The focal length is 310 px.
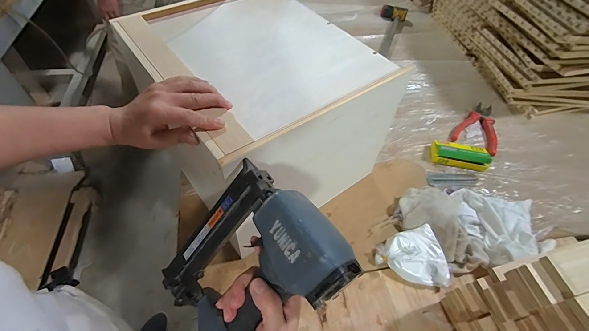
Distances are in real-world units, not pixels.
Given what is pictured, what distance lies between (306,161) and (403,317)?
1.007 ft

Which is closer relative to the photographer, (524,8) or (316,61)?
(316,61)

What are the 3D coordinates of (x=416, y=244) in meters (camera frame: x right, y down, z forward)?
(0.221, 0.144, 0.555)

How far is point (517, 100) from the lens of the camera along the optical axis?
0.855m

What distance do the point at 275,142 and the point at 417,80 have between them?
0.704m

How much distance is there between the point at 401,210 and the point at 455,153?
0.213 m

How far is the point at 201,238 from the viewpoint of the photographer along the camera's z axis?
1.211 ft

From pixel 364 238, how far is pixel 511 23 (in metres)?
0.703

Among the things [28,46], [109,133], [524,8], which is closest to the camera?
[109,133]

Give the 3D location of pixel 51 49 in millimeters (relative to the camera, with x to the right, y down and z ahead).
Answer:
(-1358, -650, 1704)

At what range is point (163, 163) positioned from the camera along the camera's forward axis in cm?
162.3

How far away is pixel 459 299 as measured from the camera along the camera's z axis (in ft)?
1.411

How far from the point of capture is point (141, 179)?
1579mm

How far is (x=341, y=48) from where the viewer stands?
0.525 m

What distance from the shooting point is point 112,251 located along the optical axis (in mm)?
1346

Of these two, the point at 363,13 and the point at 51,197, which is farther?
the point at 51,197

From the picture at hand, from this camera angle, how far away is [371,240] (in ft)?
1.949

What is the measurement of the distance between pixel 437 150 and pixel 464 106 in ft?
0.798

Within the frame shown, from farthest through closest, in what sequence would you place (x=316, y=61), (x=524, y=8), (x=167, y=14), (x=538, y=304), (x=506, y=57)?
(x=506, y=57)
(x=524, y=8)
(x=167, y=14)
(x=316, y=61)
(x=538, y=304)

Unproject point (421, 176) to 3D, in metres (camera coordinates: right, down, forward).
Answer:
(0.292, 0.025, 0.701)

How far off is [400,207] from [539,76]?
536mm

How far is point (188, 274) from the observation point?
0.382m
